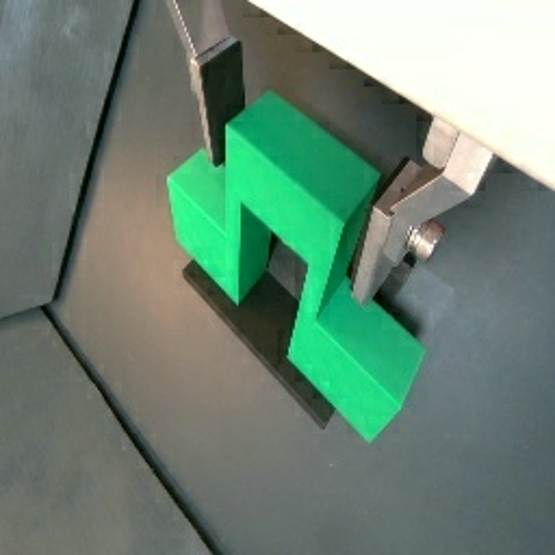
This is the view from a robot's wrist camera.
Q: Pixel <220, 371> or pixel <102, 419>, which one's closer?
A: Pixel <220, 371>.
Q: From the viewpoint of this shot, is pixel <306, 447> under 10 cm away?
A: No.
Q: Estimate the distance between the camera and pixel <256, 31>.
A: ~23.6 cm.
Q: Say the depth of pixel <31, 410>.
A: ~31.3 cm.
Q: Which is nearer in depth, pixel <326, 200> or pixel <547, 332>?
A: Pixel <326, 200>.
Q: Distance between pixel <256, 31> and pixel <102, 419> please
A: ~28.4 cm.
Q: how far between pixel <547, 332> and pixel <306, 447>
A: ~15.3 cm.
